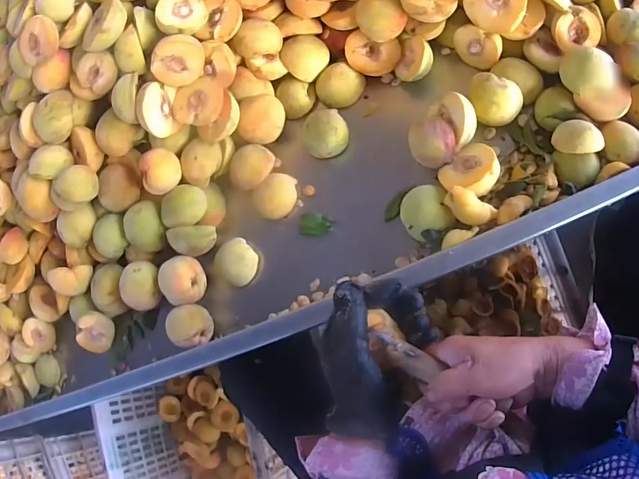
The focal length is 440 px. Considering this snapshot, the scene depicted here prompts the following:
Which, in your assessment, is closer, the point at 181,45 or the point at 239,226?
the point at 181,45

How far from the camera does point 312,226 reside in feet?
1.625

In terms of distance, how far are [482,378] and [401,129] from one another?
0.319 meters

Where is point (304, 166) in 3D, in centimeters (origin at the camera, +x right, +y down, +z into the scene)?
(-2.0, -8.9, 53.4)

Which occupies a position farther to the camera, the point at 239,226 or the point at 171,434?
the point at 171,434

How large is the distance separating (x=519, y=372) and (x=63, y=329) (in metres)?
0.688

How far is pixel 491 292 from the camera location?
58.9 centimetres

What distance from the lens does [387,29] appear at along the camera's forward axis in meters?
0.453

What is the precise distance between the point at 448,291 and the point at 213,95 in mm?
427

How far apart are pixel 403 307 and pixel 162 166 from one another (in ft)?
1.018

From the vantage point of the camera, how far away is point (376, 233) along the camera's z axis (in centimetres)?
47.1

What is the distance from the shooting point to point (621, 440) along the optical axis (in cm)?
22.5

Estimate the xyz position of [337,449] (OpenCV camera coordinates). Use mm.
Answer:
(10, 181, 345)

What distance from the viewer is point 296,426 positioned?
0.479m

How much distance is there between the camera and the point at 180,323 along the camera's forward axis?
1.562ft

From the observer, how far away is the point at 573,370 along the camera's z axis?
27.8 centimetres

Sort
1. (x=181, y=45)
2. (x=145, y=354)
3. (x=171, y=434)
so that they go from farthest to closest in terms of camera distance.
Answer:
(x=171, y=434), (x=145, y=354), (x=181, y=45)

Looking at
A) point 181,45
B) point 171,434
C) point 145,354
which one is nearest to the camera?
point 181,45

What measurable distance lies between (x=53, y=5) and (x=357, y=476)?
2.045 feet

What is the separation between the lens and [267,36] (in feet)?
1.545

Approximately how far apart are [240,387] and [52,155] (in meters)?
0.385

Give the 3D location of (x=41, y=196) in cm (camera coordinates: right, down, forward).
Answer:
(-37.5, -5.5, 49.3)
